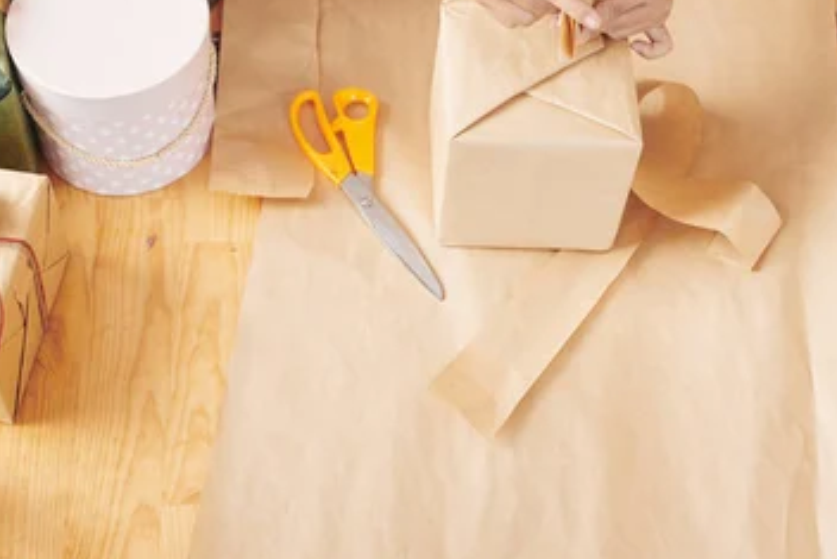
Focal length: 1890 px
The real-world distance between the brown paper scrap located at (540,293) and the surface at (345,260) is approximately 0.16m.
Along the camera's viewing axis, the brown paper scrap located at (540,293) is 1.50m out.
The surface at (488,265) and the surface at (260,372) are 0.20m apart.
